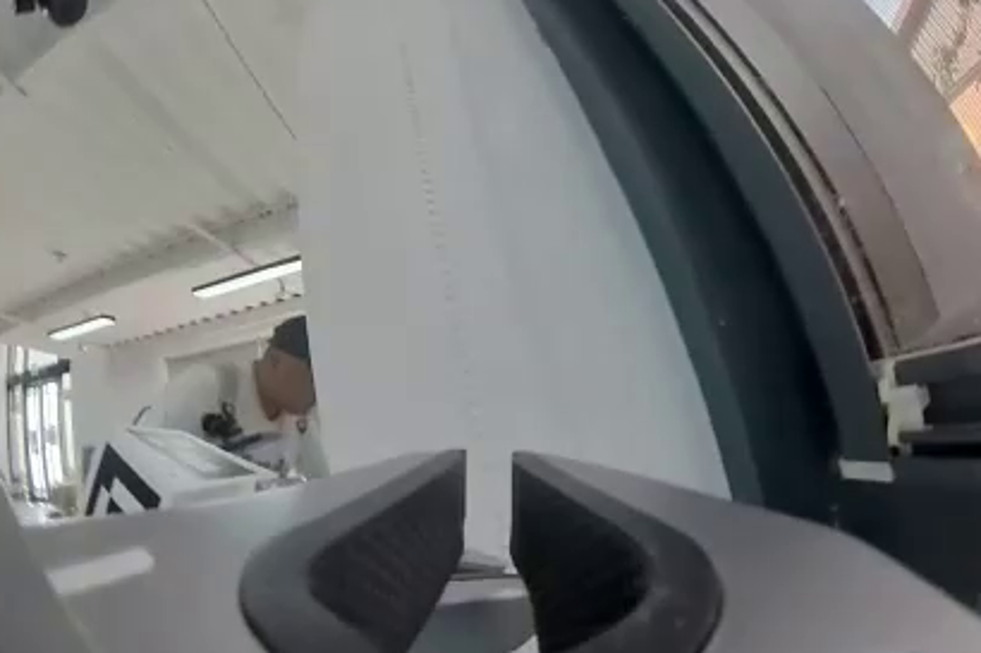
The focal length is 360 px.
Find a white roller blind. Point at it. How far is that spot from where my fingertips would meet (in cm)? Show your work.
Where the fingertips would meet: pixel (464, 451), depth ≈ 10.7 cm
White roller blind: pixel (460, 156), depth ≈ 25.9 cm
Ahead = object depth − fingertip depth = 25.9 − 10.7 = 15.2 cm
Right of the fingertips ≈ -1.2 cm
Down from the fingertips ≈ -14.6 cm
Straight-line distance = √(ahead² + right² + down²) = √(15.2² + (-1.2)² + (-14.6)²) = 21.1 cm
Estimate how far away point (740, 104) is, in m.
0.17
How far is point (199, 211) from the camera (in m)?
2.39
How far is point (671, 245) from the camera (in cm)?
21.1
